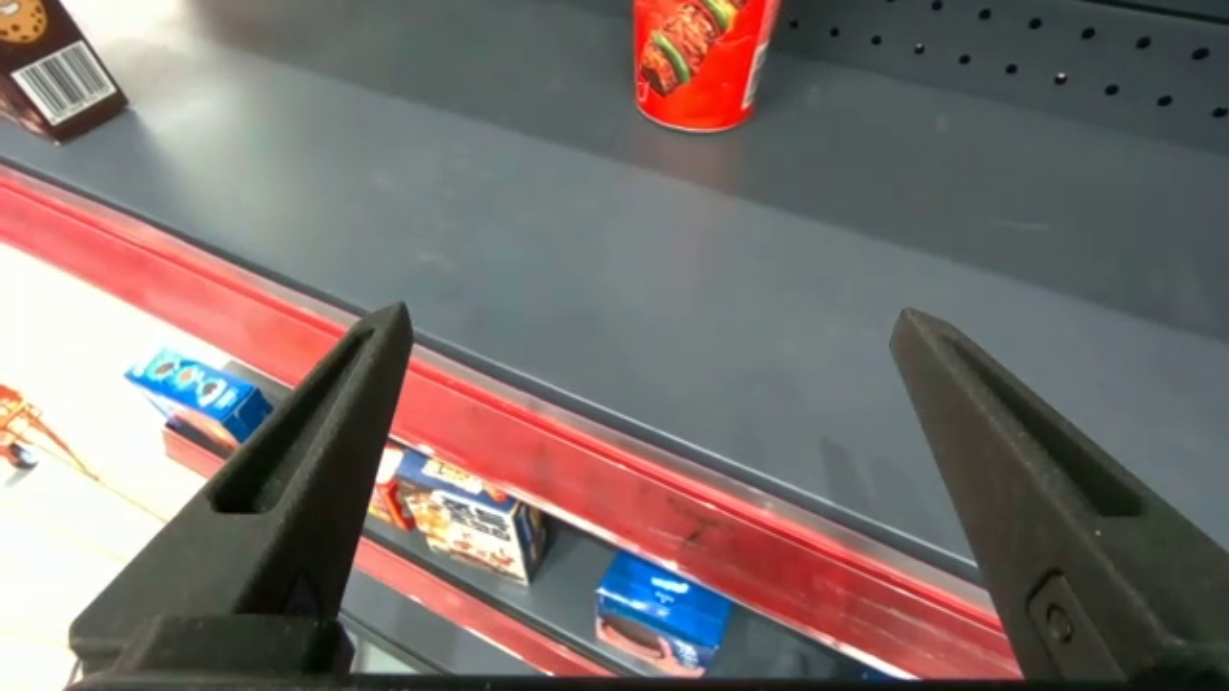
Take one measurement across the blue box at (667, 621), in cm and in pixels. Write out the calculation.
Physical size ~ 9.0 cm
Edge pixels: (600, 587), (717, 646)
Apparent size = sqrt((717 - 600)**2 + (646 - 587)**2) = 131 px
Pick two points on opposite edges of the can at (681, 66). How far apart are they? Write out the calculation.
Physical size ~ 6.3 cm
Edge pixels: (634, 66), (761, 66)
Apparent size = 761 - 634 = 127 px
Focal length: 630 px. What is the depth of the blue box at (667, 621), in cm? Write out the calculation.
Distance from the camera = focal length * physical size / apparent size = 630 * 9.0 / 131 = 43.3 cm
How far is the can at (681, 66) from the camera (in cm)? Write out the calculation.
Distance from the camera = focal length * physical size / apparent size = 630 * 6.3 / 127 = 31.3 cm
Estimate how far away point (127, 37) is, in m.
0.37
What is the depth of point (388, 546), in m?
0.58
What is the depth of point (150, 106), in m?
0.33
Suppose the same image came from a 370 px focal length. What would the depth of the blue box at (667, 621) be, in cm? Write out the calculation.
Distance from the camera = focal length * physical size / apparent size = 370 * 9.0 / 131 = 25.4 cm
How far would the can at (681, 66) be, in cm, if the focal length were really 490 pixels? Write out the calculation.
Distance from the camera = focal length * physical size / apparent size = 490 * 6.3 / 127 = 24.3 cm
